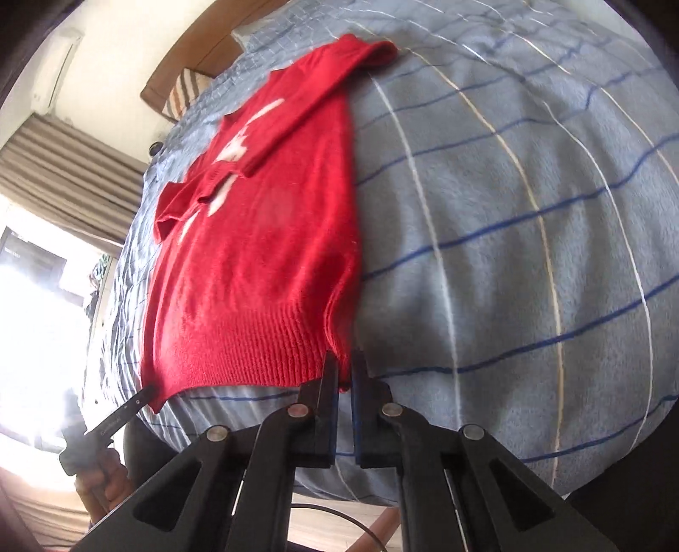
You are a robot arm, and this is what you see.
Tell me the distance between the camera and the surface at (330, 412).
3.1 in
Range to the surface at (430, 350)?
4.2 in
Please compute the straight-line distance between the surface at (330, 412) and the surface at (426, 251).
2.9 in
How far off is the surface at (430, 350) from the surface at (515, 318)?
1.5 in
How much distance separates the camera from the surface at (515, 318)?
3.4 in
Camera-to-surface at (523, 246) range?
3.3 in
